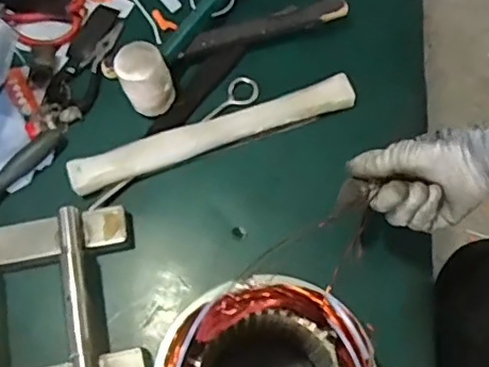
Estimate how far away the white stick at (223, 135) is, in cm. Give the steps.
Endpoints: (70, 180), (353, 90)
Physical span ~ 30.3 cm
Span in the image = sqrt((353 - 70)**2 + (180 - 90)**2) = 297 px
Focal length ~ 600 px
Depth = focal length * physical span / span in the image = 600 * 30.3 / 297 = 61.2 cm
